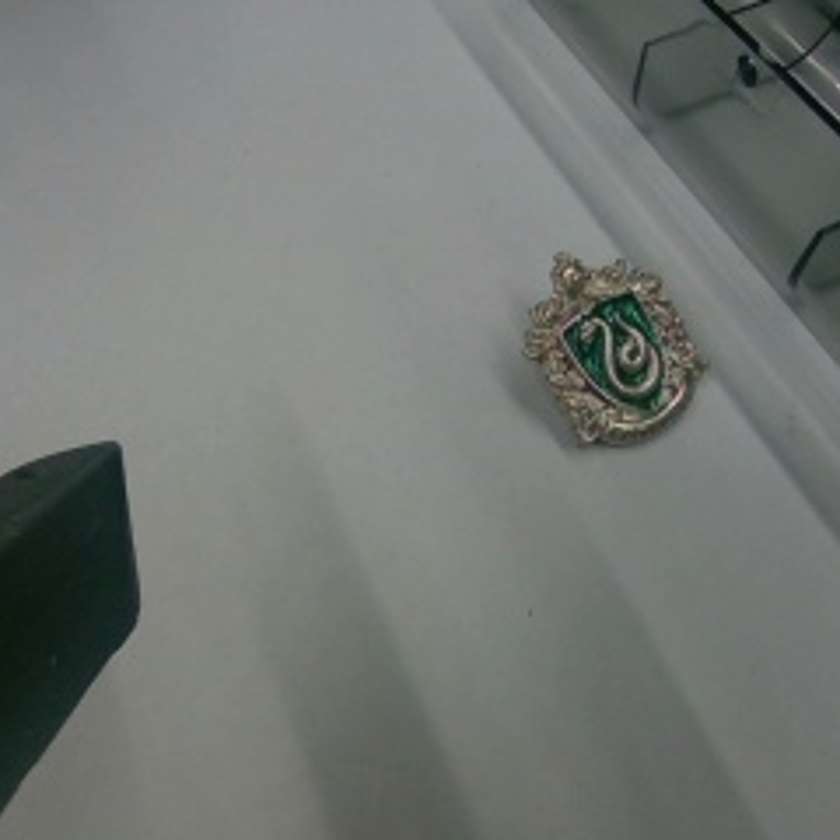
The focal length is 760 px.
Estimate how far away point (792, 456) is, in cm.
14.9
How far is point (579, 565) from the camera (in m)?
0.141
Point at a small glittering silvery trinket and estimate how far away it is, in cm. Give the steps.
Position in the image: (610, 348)
Opposite edges: (557, 260), (661, 426)
Size in the image = √((661 - 557)² + (426 - 260)²) = 196 px
True size ≈ 3.9 cm
Depth = focal length × true size / size in the image = 760 × 3.9 / 196 = 15.1 cm
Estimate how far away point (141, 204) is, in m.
0.185
